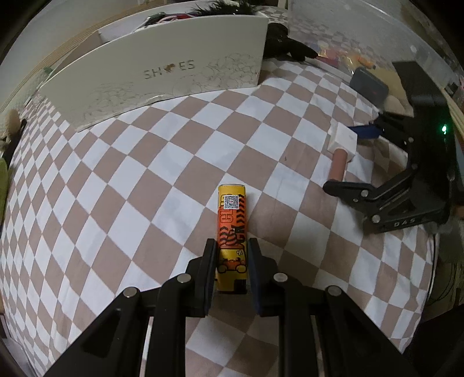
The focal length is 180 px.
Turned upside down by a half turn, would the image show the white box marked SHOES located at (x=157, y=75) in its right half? yes
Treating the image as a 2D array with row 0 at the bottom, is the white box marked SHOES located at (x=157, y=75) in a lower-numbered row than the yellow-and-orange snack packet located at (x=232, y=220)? no
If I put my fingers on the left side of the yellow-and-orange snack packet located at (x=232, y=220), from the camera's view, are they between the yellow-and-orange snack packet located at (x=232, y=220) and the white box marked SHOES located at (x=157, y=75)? yes
